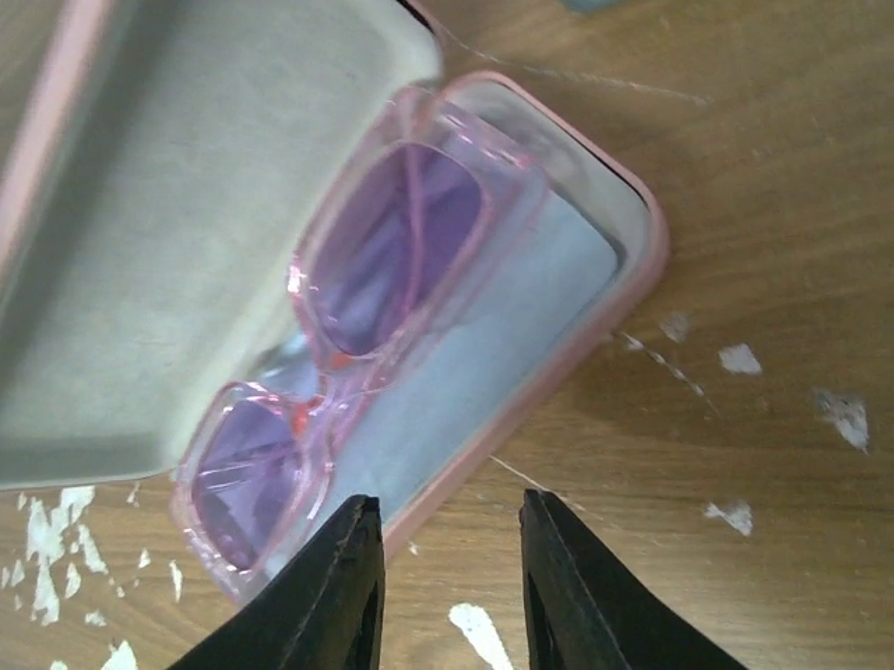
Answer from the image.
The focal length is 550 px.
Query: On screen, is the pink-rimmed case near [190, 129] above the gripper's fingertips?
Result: Yes.
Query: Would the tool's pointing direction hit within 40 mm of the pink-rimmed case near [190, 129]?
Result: No.
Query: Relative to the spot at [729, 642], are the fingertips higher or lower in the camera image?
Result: Higher.
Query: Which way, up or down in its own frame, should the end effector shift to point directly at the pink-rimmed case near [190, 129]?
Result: Up.
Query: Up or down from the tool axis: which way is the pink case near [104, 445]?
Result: Down.
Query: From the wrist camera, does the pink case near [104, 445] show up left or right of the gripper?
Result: Left.
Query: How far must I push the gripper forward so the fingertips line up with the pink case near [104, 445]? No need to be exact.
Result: 64 mm.
